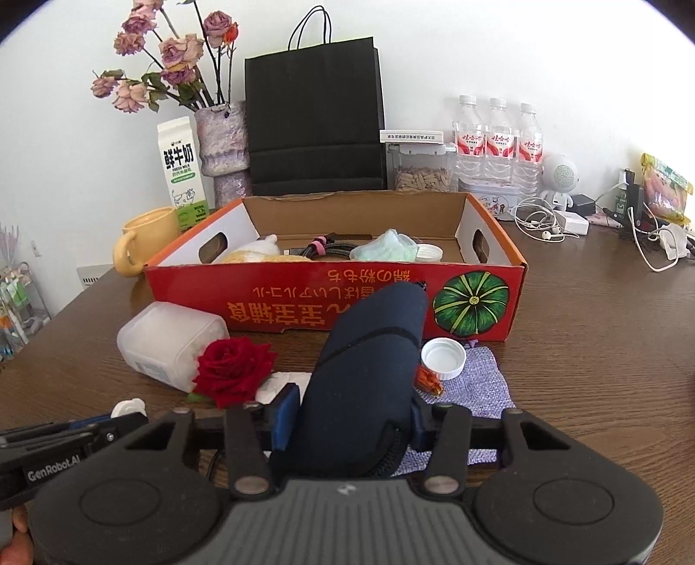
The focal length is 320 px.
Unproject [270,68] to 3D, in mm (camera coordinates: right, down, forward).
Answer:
(-142, -449, 453)

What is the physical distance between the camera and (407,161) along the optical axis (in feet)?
1.672

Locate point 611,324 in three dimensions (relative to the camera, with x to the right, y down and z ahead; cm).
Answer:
(27.1, 1.1, 25.1)

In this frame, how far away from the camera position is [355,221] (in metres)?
0.435

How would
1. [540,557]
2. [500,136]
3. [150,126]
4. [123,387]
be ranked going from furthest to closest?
[150,126] > [500,136] > [123,387] > [540,557]

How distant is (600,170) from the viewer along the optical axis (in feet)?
1.645

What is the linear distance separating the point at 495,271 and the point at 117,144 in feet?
3.340

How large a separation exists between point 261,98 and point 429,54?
340mm

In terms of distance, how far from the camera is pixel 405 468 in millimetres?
148

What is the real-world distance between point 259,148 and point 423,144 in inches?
11.99

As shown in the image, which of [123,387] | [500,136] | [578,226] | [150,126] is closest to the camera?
[123,387]

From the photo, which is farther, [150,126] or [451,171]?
[150,126]

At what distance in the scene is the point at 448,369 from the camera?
0.200 meters

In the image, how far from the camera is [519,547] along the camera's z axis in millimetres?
36

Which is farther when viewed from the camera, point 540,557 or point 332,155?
point 332,155

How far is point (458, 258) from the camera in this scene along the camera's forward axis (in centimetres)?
38.2

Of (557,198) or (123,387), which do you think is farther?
(557,198)

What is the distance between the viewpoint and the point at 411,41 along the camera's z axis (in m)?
0.458

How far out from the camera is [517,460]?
0.060 meters

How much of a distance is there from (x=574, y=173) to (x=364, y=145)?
41.8 centimetres

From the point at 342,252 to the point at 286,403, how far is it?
12.03 inches

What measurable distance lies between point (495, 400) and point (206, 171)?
2.079 ft

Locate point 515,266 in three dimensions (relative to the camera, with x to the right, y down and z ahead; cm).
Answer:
(12.0, -3.4, 20.8)
